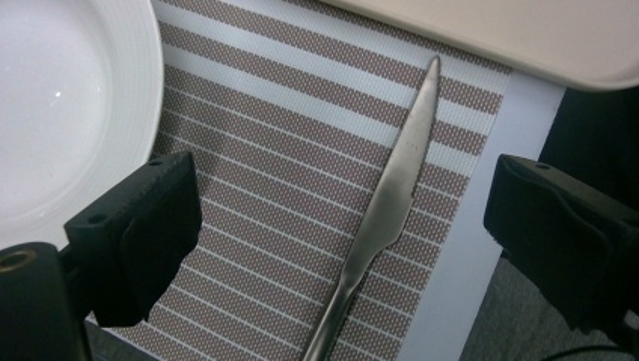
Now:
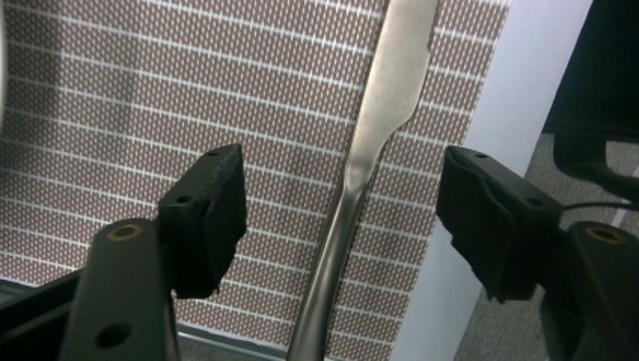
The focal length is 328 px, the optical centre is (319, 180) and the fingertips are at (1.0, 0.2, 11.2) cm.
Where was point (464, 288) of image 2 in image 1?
out of view
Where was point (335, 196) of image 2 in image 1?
[332, 290]
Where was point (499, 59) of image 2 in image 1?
[462, 213]
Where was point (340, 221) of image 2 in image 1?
[333, 311]
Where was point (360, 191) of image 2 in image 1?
[351, 289]
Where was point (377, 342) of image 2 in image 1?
out of view
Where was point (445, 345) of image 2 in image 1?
out of view
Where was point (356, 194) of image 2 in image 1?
[347, 291]
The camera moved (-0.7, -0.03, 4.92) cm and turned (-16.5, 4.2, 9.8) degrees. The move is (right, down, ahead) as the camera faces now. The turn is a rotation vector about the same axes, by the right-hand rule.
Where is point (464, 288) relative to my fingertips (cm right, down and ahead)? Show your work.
Match in image 1: out of view, so can't triangulate
Depth: about 14.1 cm
Right of the camera = (x - centre x) * depth / focal length = (464 - 319) * 14.1 / 328 = 6.2 cm
Down from the camera = (y - centre y) * depth / focal length = (288 - 180) * 14.1 / 328 = 4.6 cm
Offset = (right, down, depth) - fingertips = (6.2, 4.6, 14.1) - (1.0, 0.2, 11.2) = (5.2, 4.4, 2.9) cm
Between the fingers? no
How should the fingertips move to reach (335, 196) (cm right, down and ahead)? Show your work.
Match in image 1: (332, 290)
Lens distortion: small
Without the rotation = (332, 290) rotated by (16.5, -4.2, -9.8) degrees = (318, 190)
Parallax in x = 318 - 335 = -17 px
Pixels from centre = 318 - 319 = -1 px
Depth = (focal length * move right - pixels from centre * move ahead) / parallax = (328 * (-0.7) - (-1) * 4.92) / (-17) = (-229.6 - (-4.92)) / (-17) = -224.68 / (-17) = 13.2 cm
Right of the camera = (x - centre x) * depth / focal length = (335 - 319) * 13.2 / 328 = 0.6 cm
Down from the camera = (y - centre y) * depth / focal length = (196 - 180) * 13.2 / 328 = 0.6 cm
Offset = (right, down, depth) - fingertips = (0.6, 0.6, 13.2) - (1.0, 0.2, 11.2) = (-0.4, 0.4, 2.0) cm
Between the fingers? no
